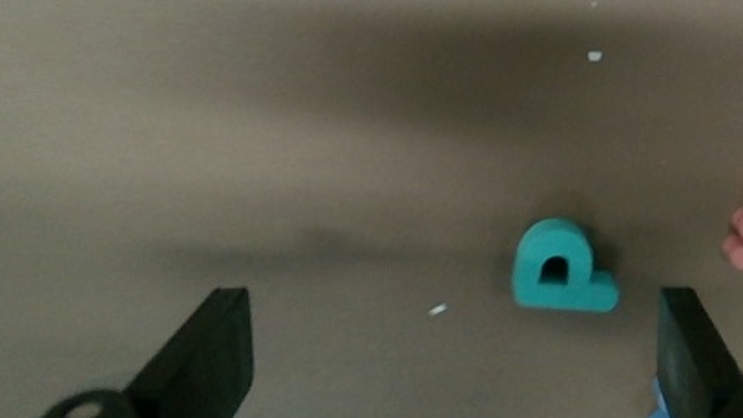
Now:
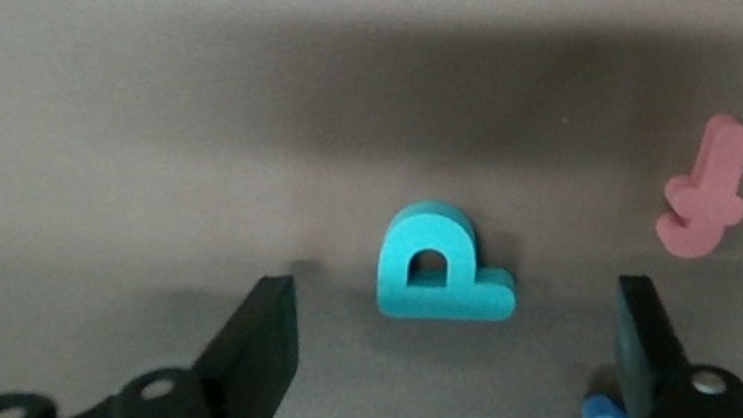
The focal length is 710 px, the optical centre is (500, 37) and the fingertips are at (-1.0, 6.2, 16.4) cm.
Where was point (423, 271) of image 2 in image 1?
[551, 272]
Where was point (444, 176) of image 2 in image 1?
[568, 196]
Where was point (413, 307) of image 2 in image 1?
[540, 299]
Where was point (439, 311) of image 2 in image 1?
[559, 302]
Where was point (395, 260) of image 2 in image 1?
[531, 263]
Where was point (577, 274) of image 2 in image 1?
[658, 279]
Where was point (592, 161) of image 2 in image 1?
[680, 193]
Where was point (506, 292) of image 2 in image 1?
[611, 292]
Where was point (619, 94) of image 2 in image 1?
[706, 143]
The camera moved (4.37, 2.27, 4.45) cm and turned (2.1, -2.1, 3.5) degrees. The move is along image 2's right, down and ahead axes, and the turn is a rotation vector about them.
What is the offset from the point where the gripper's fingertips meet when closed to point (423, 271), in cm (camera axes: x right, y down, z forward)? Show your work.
Same point in image 1: (551, 272)
Lens distortion: small
With the camera's turn undone = (551, 272) rotated by (-2.1, 2.1, -3.5) degrees = (593, 298)
Disparity in x = 593 - 423 = 170 px
Pixels from centre = 593 - 500 = 93 px
Depth = (focal length * move right - pixels from centre * move ahead) / disparity = (710 * 4.37 - 93 * 4.45) / 170 = (3102.7 - 413.85) / 170 = 2688.85 / 170 = 15.8 cm
Right of the camera = (x - centre x) * depth / focal length = (423 - 500) * 15.8 / 710 = -1.7 cm
Down from the camera = (y - centre y) * depth / focal length = (271 - 37) * 15.8 / 710 = 5.2 cm
From the fingertips = (right, down, depth) - fingertips = (-1.7, 5.2, 15.8) - (-1.0, 6.2, 16.4) = (-0.7, -1.0, -0.6) cm
Between the fingers? maybe
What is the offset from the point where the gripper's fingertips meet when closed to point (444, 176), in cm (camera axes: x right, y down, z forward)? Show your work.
Same point in image 1: (568, 196)
Lens distortion: small
With the camera's turn undone = (568, 196) rotated by (-2.1, 2.1, -3.5) degrees = (606, 219)
Disparity in x = 606 - 444 = 162 px
Pixels from centre = 606 - 500 = 106 px
Depth = (focal length * move right - pixels from centre * move ahead) / disparity = (710 * 4.37 - 106 * 4.45) / 162 = (3102.7 - 471.7) / 162 = 2631 / 162 = 16.2 cm
Right of the camera = (x - centre x) * depth / focal length = (444 - 500) * 16.2 / 710 = -1.3 cm
Down from the camera = (y - centre y) * depth / focal length = (176 - 37) * 16.2 / 710 = 3.2 cm
From the fingertips = (right, down, depth) - fingertips = (-1.3, 3.2, 16.2) - (-1.0, 6.2, 16.4) = (-0.3, -3.0, -0.2) cm
Between the fingers? no
